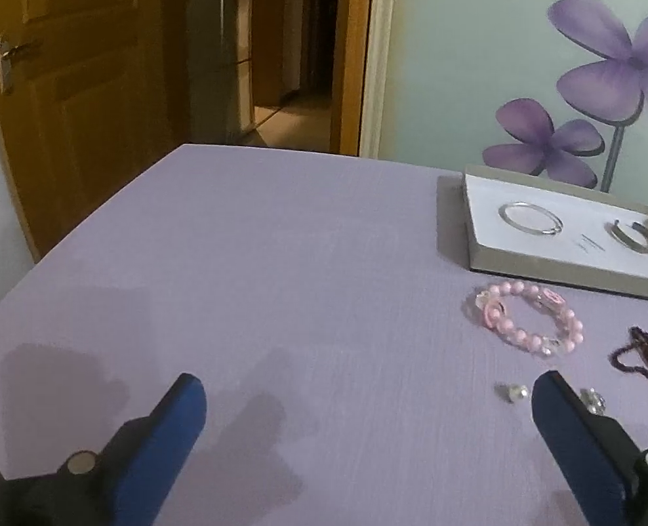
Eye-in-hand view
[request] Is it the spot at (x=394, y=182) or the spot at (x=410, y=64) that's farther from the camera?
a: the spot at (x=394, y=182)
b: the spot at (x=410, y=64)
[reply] b
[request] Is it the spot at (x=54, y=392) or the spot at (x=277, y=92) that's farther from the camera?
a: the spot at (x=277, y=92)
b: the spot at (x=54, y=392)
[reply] a
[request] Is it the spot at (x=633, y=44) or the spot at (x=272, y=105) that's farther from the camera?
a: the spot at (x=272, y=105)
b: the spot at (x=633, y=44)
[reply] a
